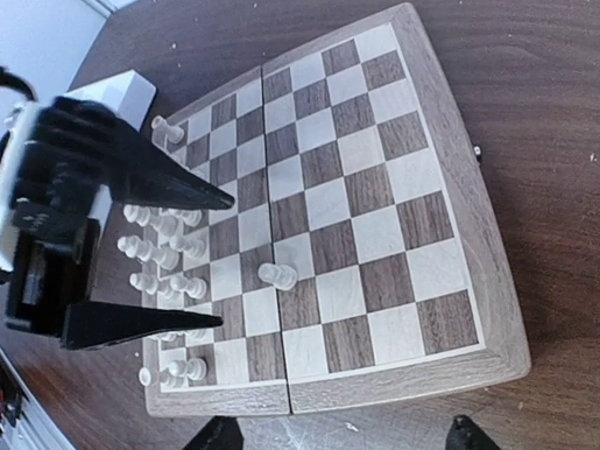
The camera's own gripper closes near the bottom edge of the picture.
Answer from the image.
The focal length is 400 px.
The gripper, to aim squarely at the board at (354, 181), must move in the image up.
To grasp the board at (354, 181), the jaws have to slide right.
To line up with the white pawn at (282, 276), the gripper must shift left.
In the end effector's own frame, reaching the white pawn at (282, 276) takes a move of 3.4 cm left, 4.0 cm down and 15.1 cm forward.
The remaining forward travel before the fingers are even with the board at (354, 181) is 18.5 cm.
